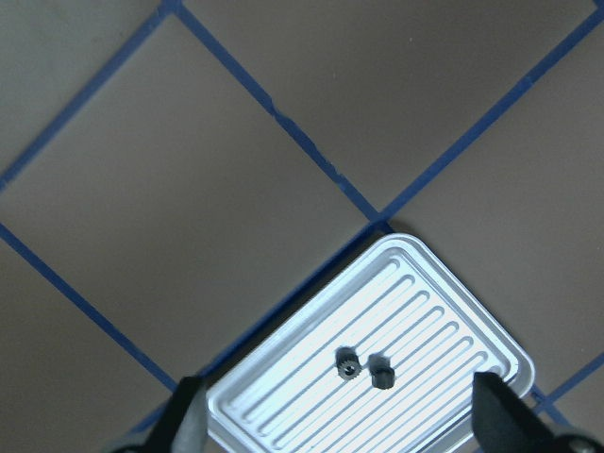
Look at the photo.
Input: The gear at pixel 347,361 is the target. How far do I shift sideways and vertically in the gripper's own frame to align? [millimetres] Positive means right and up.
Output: [26, -86]
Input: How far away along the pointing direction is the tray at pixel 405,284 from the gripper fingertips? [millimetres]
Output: 218
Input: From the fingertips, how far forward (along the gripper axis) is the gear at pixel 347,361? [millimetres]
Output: 219
